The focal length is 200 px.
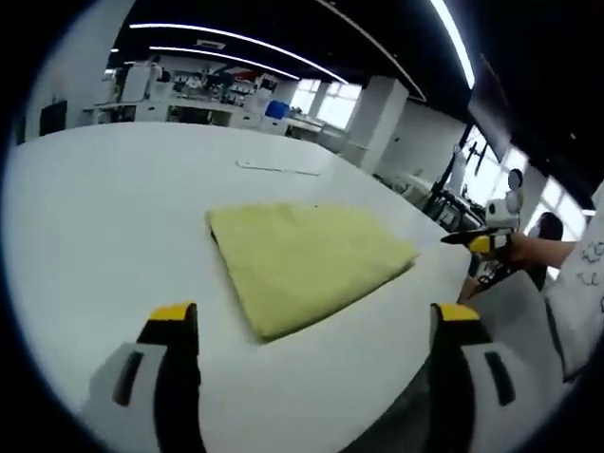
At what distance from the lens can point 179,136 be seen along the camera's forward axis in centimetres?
59.6

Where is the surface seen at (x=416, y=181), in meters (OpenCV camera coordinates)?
(1.370, -0.534, 2.084)

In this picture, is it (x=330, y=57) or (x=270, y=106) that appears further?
(x=330, y=57)

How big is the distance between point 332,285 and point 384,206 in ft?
1.569

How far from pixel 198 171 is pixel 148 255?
11.02 inches

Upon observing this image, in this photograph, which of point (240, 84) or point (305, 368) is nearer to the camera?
point (305, 368)

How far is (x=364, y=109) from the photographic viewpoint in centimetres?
405.5

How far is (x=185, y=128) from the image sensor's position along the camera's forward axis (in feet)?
2.350

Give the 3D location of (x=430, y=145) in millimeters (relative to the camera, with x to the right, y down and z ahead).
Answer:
(3154, -1990, 3902)

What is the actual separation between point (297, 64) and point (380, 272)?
7.175m

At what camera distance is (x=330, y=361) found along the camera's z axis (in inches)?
6.58

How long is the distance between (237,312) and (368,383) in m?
0.154

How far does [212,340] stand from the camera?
14.9cm

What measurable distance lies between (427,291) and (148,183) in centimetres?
58.0

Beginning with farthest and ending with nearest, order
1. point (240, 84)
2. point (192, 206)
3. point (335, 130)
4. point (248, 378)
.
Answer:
1. point (240, 84)
2. point (335, 130)
3. point (192, 206)
4. point (248, 378)

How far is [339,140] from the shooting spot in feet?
8.858

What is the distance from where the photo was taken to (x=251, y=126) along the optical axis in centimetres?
221.5

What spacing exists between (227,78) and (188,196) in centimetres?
639.7

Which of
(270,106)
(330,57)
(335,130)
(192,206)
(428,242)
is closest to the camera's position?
(192,206)

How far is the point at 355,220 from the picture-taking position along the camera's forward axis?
1.492 ft

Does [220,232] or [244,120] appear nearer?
[220,232]

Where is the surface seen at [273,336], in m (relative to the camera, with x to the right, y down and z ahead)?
(-0.030, 0.108, 0.175)

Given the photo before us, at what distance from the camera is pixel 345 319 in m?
0.219
